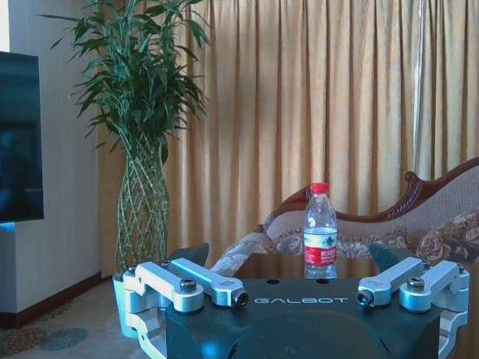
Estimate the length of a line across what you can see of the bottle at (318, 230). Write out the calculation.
True size: about 6.1 cm
Edge pixels: (304, 230), (336, 230)
Size in pixels = 336 - 304 = 32 px
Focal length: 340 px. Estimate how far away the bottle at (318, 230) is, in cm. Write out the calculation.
Distance = focal length * true size / size in pixels = 340 * 6.1 / 32 = 64.8 cm
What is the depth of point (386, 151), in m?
2.44
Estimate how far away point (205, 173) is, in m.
2.68
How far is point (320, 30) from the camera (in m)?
2.51
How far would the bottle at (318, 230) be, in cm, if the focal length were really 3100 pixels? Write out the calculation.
Distance = focal length * true size / size in pixels = 3100 * 6.1 / 32 = 590.9 cm
